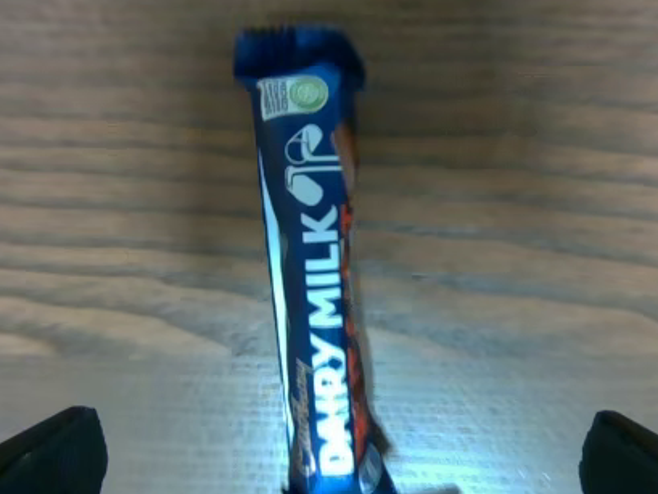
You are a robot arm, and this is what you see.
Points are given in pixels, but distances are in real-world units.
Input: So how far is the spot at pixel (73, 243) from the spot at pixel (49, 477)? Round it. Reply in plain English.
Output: I get 4 in.
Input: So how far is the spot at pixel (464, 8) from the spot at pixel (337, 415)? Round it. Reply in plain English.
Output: I get 5 in.
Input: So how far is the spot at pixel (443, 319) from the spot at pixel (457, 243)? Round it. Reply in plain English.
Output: I get 1 in.
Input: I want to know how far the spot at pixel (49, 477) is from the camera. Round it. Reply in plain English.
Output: It's 3 in away.
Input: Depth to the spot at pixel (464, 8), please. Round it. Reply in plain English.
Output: 6 in.
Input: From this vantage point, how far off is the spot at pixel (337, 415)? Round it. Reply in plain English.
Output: Roughly 6 in from the viewpoint.
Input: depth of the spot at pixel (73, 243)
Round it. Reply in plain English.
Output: 7 in.
